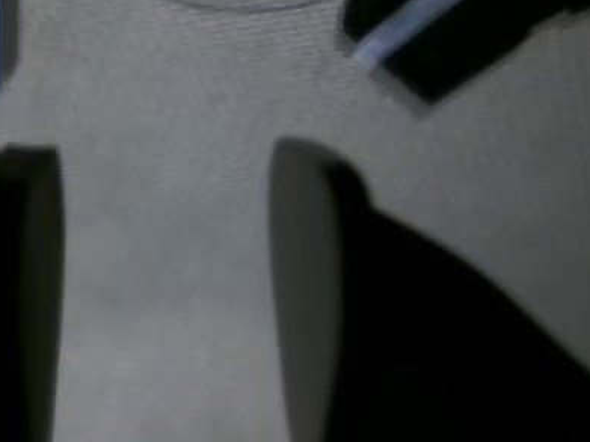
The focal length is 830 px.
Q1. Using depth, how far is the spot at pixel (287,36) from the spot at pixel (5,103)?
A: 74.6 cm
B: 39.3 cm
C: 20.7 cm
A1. C

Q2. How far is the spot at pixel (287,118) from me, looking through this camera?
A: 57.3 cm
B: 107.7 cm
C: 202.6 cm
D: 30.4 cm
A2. A

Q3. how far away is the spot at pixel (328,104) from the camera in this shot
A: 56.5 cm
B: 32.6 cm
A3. A

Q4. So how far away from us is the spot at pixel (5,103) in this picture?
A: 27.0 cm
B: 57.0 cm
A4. B

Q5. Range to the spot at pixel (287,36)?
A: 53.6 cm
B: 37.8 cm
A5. A

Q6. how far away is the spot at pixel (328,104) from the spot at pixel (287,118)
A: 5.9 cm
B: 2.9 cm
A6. B

